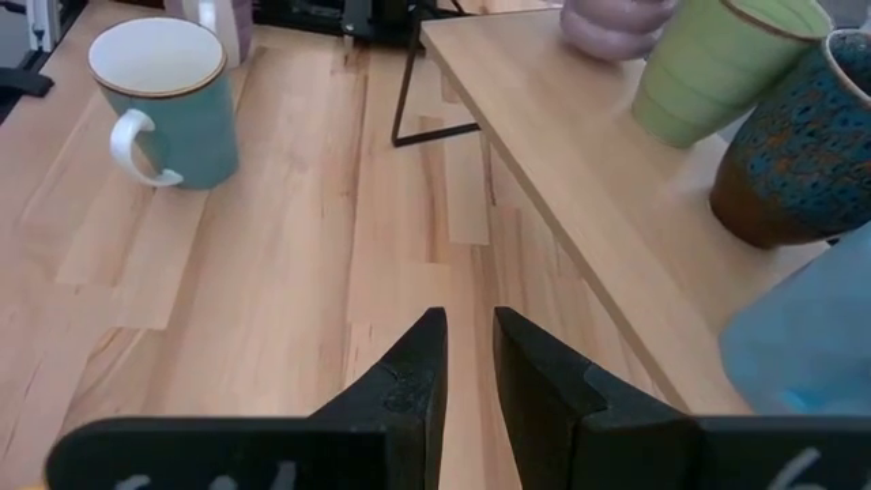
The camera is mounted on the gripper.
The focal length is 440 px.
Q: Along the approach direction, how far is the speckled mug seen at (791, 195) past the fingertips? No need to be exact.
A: About 6 inches
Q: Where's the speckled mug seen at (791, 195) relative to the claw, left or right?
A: Right
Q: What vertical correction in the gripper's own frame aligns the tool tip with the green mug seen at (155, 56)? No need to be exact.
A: 3 inches up
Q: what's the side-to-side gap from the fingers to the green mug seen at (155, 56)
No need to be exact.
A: 9 inches to the left
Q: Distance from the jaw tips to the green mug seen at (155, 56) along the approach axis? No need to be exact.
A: About 11 inches
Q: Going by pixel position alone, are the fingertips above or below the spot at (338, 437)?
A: Above
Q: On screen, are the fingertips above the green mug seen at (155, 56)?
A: No
